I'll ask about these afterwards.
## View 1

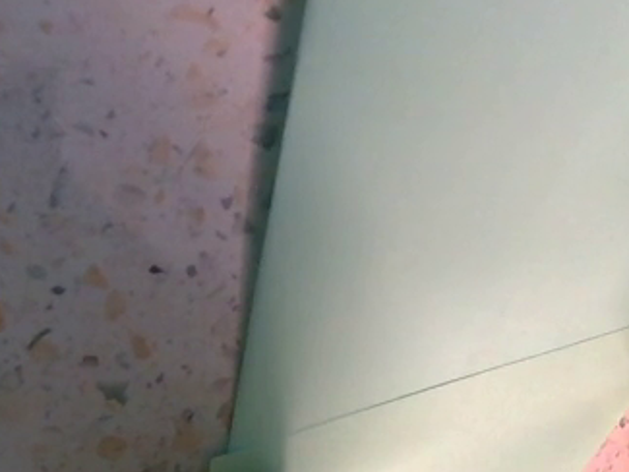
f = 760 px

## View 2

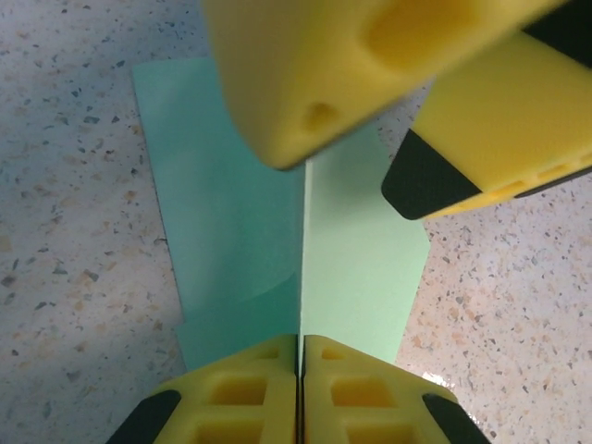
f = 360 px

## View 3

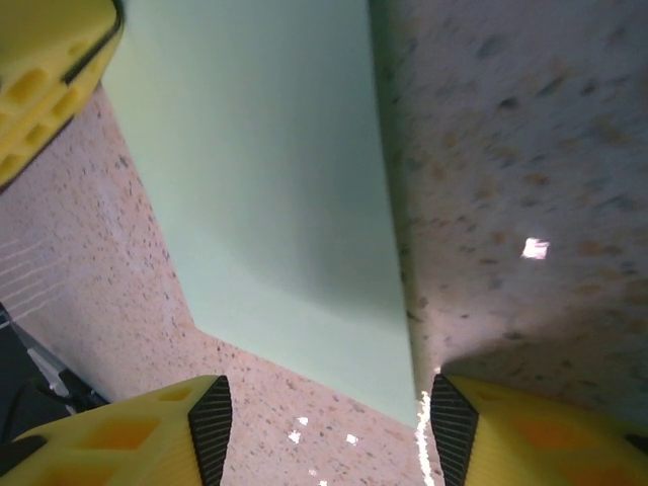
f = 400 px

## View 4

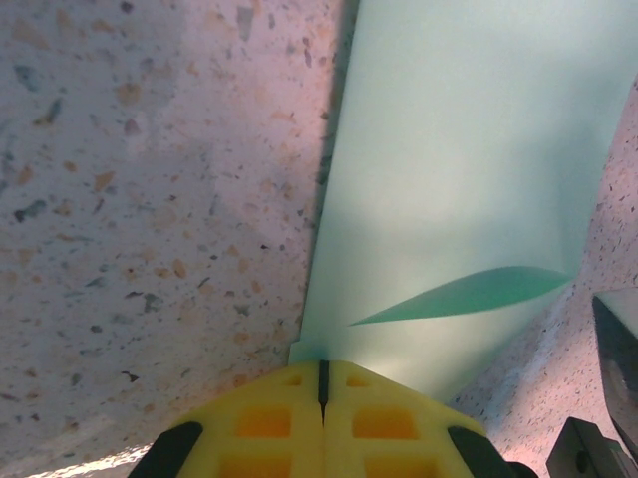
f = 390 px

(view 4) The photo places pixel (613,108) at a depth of 115mm.
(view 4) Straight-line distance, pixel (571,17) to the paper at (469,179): 44mm.
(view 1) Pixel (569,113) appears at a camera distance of 96mm.
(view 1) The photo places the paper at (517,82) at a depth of 89mm.
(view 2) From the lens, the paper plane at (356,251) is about 133mm away.
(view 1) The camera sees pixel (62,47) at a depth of 60mm.
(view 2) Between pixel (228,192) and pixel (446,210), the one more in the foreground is pixel (446,210).
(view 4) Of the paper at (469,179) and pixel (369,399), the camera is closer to pixel (369,399).
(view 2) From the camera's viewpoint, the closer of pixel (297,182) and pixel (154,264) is pixel (154,264).
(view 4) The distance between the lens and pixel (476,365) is 133mm.
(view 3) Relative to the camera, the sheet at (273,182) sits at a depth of 95mm.
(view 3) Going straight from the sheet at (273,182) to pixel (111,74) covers 64mm.
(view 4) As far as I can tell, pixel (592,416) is 234mm from the camera.
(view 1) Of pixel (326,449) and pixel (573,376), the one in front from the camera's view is pixel (326,449).
